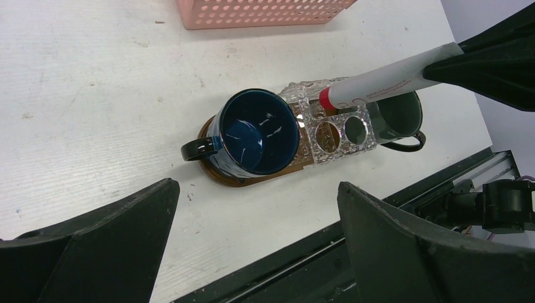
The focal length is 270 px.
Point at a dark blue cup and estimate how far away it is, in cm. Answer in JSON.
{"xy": [250, 144], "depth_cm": 35.6}
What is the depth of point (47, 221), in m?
0.279
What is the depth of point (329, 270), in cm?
41.2
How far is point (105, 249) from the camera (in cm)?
8.4
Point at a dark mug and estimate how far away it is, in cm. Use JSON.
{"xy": [396, 116], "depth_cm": 38.2}
